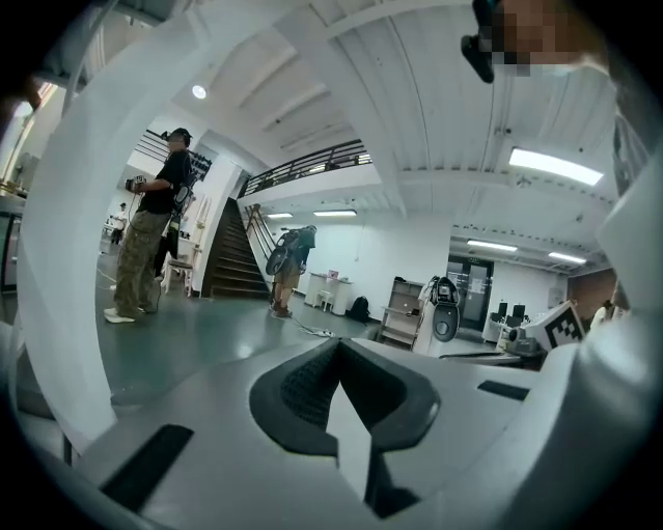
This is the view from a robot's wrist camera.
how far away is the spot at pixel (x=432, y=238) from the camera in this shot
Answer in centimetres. 290.6 cm.
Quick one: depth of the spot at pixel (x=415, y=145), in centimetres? 156.1 cm.
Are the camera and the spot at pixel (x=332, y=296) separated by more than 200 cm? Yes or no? Yes.
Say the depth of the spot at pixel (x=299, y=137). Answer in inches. 223.2 in.
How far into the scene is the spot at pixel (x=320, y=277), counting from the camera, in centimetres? 356.4 cm.
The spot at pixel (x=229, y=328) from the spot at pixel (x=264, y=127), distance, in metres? 7.847 m.
